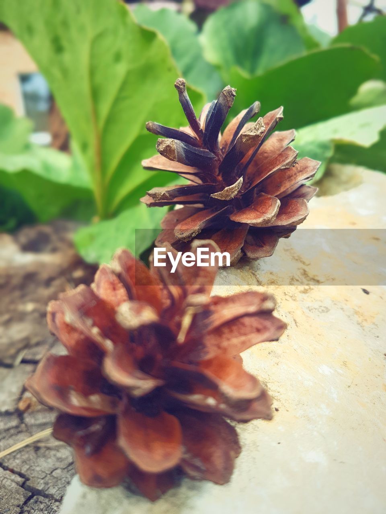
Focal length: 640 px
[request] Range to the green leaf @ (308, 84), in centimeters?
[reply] 27.3
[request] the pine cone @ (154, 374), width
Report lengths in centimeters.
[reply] 5.7
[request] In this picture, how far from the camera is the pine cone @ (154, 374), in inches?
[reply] 5.8
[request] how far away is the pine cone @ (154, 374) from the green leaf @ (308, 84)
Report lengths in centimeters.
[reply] 17.2
